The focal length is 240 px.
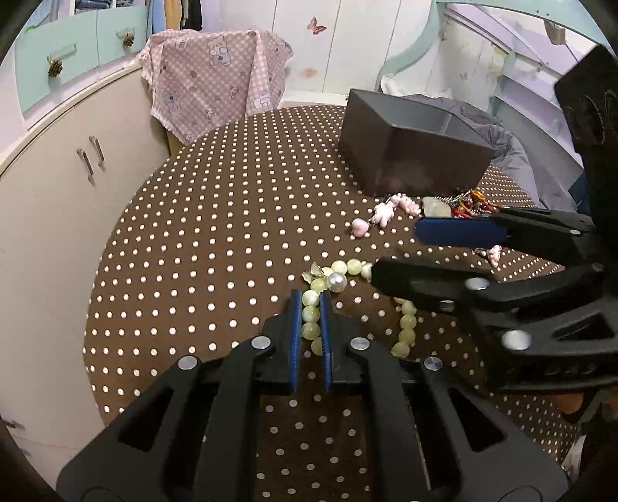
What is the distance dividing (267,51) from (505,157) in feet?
3.876

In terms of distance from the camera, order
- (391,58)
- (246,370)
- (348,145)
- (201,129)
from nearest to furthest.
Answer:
(246,370) → (348,145) → (201,129) → (391,58)

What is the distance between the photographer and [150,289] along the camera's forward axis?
11.8 cm

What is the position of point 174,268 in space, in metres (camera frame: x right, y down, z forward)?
(-0.084, 0.018, 0.130)

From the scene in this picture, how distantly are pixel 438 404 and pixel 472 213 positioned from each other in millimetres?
190

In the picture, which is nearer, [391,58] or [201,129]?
[201,129]

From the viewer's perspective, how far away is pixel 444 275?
0.233 feet

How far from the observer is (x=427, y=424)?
4.6 centimetres

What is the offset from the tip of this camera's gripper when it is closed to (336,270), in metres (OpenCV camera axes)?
(0.015, -0.016, 0.008)

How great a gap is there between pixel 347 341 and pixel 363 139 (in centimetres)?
16.8

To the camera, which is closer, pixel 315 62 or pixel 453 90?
pixel 315 62

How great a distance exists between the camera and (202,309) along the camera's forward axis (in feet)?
0.383

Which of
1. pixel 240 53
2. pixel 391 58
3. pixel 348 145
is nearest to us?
pixel 348 145

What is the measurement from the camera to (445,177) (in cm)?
19.5

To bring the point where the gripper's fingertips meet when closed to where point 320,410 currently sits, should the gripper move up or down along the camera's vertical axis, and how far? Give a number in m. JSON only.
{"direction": "down", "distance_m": 0.045}

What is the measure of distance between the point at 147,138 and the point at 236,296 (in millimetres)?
972

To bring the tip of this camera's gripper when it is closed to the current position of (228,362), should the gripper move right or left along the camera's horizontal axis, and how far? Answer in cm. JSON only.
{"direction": "left", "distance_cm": 2.5}

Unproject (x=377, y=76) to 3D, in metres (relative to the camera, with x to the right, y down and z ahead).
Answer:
(0.473, -1.149, 1.357)

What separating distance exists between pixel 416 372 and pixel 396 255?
4.13 inches

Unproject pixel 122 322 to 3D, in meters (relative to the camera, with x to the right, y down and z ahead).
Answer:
(-0.109, 0.048, 0.100)

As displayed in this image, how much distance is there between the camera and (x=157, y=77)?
62.0cm

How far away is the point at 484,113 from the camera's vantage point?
1182 millimetres

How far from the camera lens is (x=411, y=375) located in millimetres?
62

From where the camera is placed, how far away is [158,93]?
677mm

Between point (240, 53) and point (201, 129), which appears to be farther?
point (201, 129)

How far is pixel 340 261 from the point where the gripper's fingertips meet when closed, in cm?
3.4
